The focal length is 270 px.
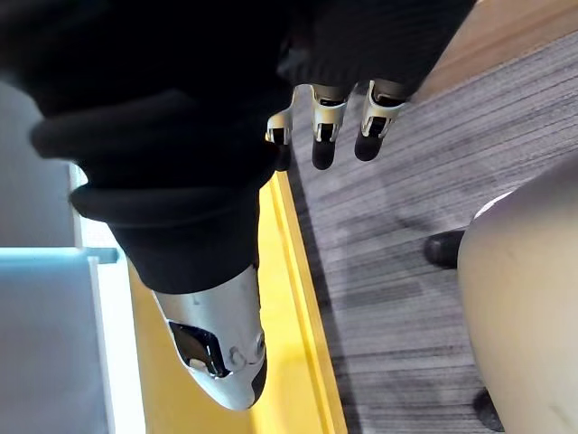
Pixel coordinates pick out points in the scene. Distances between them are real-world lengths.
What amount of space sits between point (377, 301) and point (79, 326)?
0.904 m

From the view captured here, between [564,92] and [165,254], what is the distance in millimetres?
728

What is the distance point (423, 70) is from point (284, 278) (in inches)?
17.51

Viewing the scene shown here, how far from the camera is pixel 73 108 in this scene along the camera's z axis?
0.043m

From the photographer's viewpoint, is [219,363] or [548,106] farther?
[548,106]

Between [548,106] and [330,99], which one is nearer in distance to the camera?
[330,99]

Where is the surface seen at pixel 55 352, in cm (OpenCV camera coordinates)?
(-65.9, 36.3, 79.2)

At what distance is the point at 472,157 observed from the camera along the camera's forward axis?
1.776ft

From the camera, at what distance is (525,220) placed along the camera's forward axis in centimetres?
13.5

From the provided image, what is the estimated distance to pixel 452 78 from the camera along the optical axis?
1.709 feet

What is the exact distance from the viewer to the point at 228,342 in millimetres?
70

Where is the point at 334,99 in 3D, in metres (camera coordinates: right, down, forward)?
(0.024, -0.058, 0.123)

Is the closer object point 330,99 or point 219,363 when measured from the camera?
point 219,363

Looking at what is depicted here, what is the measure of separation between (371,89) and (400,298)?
55.3 centimetres

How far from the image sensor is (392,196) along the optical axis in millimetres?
605

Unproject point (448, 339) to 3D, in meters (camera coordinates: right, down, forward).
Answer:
(0.323, 0.218, 0.533)

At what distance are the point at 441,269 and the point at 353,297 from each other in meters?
0.188

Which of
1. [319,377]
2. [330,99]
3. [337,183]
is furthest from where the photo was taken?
[337,183]

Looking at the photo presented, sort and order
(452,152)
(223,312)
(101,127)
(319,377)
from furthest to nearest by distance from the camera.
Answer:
(452,152)
(319,377)
(223,312)
(101,127)

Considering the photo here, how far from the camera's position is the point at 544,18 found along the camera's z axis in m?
0.420

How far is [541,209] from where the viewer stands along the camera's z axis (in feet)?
0.424

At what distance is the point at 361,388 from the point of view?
1.952ft

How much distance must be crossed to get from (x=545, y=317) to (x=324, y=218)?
0.557 m
